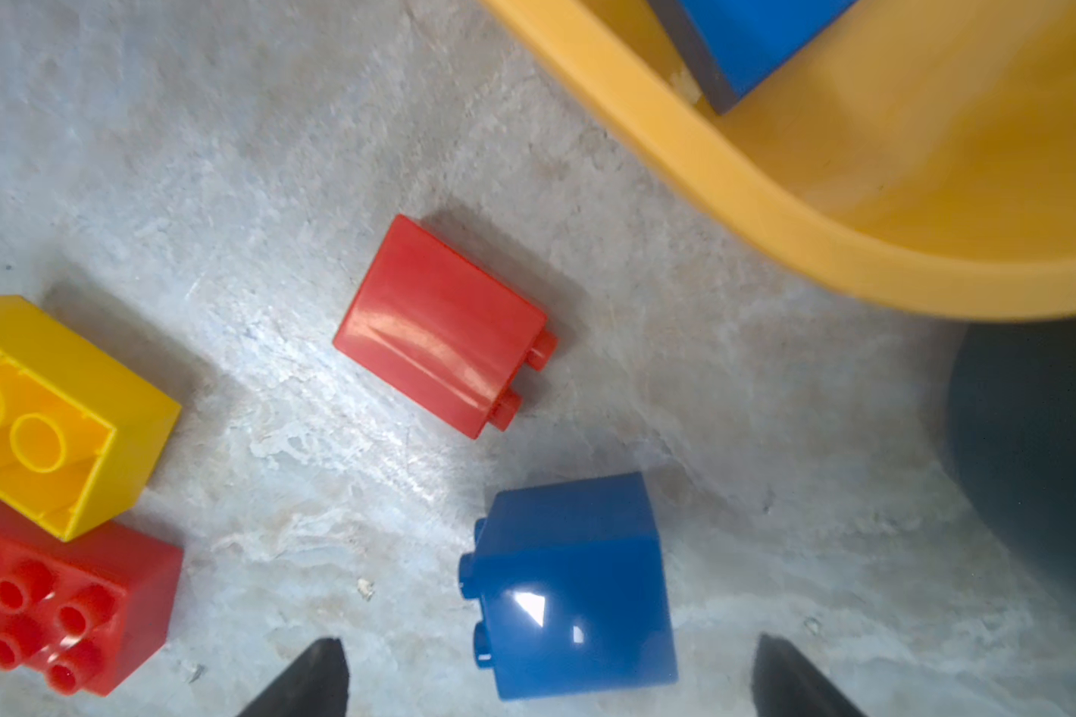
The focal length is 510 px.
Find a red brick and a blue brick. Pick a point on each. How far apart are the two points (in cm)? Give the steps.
Red brick: pixel (439, 324), depth ≈ 11.1 cm
Blue brick: pixel (570, 591), depth ≈ 10.5 cm
Offset across the image ≈ 5.9 cm
Depth offset = 11.1 − 10.5 = 0.6 cm
Straight-line distance = √(offset across the image² + depth offset²) = √(5.9² + 0.6²) = 5.9 cm
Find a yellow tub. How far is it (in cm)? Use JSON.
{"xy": [805, 237], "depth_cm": 5.5}
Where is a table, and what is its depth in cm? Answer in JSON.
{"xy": [96, 120], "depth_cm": 12.4}
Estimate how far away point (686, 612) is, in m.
0.137
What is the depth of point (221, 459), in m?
0.138
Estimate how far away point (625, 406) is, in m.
0.128
